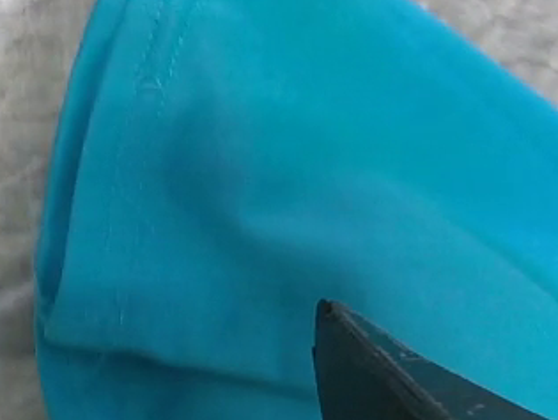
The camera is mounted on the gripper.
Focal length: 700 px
What depth does the camera see point (277, 367) at (centimetres)? No need to be exact. Leave out the unit.
19
i need the depth for point (381, 213)
I need it in centimetres. No need to be exact. Leave out the unit.
21
What's the distance from my viewpoint to point (160, 162) (centimetres)? No need to be exact. Leave out the unit.
18
Along the viewing direction, how far away is point (224, 126) (centimetres)? No need to be exact. Leave out the unit.
19
Work out how far point (222, 29) is from the camera's viewpoint. I need it in centimetres. No need to be exact. Leave out the unit.
19
Find the depth of point (167, 371). I need it in centimetres. No need to be exact. Leave out the unit.
18
